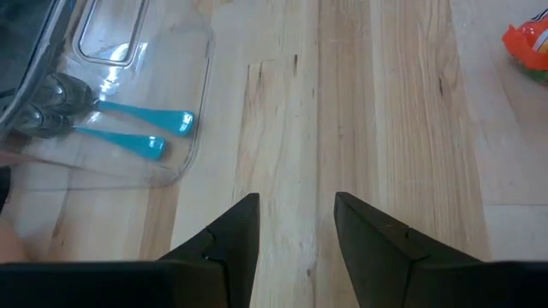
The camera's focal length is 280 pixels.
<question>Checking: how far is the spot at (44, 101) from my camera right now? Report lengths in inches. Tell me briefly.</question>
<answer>Approximately 10.1 inches.</answer>
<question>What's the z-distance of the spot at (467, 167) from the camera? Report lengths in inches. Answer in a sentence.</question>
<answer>The camera is 5.1 inches from the spot at (467, 167).</answer>
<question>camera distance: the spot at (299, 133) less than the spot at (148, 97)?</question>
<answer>Yes</answer>
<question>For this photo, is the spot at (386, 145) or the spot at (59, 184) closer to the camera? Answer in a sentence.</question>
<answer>The closer one is the spot at (386, 145).</answer>
